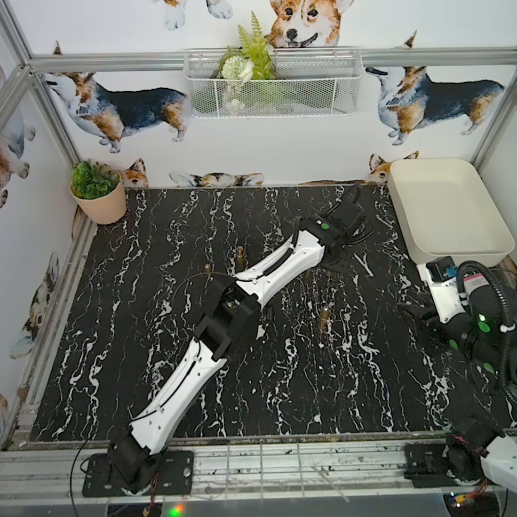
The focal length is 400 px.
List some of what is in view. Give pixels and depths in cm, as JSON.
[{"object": "potted green plant", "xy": [98, 189], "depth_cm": 105.8}, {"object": "white wire basket", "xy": [256, 82], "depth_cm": 85.6}, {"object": "green fern with white flower", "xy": [255, 60], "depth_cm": 83.3}]
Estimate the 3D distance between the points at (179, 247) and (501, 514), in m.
0.885
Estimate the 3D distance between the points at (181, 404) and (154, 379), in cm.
25.0
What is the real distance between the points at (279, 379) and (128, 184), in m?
0.764
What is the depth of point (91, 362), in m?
0.892
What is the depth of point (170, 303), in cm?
99.2
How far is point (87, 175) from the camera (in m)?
1.046
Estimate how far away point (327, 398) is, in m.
0.842
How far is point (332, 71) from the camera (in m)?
0.968
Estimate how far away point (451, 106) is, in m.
1.080
